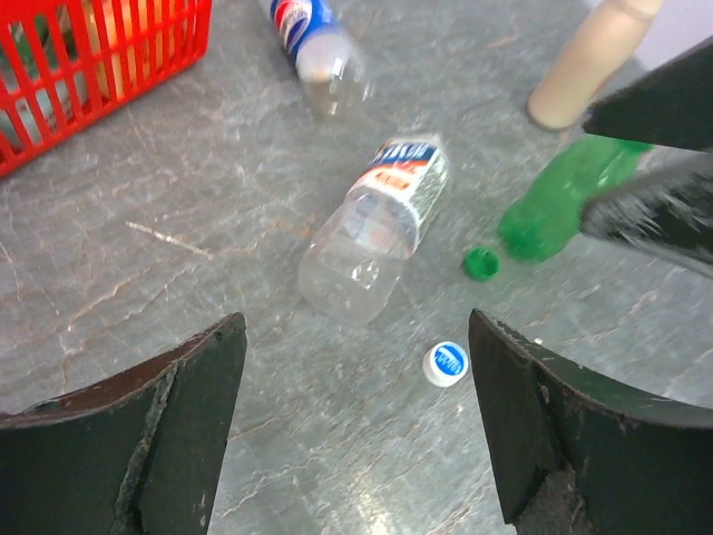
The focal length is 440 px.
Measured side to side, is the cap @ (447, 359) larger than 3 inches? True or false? false
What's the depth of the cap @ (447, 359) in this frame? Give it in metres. Depth: 0.323 metres.
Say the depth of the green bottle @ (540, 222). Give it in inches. Estimated at 14.4 inches.
